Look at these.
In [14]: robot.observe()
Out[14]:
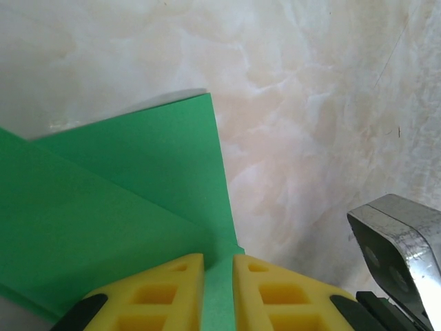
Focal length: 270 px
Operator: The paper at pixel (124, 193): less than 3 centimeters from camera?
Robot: no
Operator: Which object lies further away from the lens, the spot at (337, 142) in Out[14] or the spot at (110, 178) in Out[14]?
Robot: the spot at (337, 142) in Out[14]
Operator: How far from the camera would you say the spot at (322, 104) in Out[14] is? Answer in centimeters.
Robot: 13.2 centimeters
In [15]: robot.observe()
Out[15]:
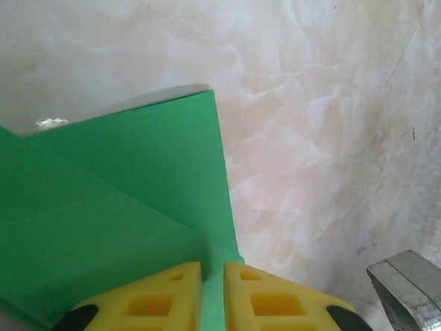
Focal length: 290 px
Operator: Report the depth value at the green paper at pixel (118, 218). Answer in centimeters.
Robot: 7.2 centimeters
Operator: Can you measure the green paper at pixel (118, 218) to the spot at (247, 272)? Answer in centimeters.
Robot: 3.8 centimeters
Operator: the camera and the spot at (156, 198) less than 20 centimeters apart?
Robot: yes
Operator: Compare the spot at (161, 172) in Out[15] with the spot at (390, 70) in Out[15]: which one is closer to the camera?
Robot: the spot at (161, 172) in Out[15]
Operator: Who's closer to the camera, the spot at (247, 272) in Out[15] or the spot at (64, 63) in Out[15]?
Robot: the spot at (64, 63) in Out[15]
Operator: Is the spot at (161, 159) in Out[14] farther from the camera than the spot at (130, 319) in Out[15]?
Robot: yes
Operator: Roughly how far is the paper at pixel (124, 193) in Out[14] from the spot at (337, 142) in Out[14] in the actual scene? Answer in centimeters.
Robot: 12.0 centimeters
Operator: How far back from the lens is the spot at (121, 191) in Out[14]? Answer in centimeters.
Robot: 7.1 centimeters
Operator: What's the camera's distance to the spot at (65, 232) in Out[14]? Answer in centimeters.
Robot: 6.4 centimeters
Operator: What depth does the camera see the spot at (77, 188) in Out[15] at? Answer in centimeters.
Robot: 6.4 centimeters
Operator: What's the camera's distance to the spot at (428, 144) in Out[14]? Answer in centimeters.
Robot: 28.0 centimeters
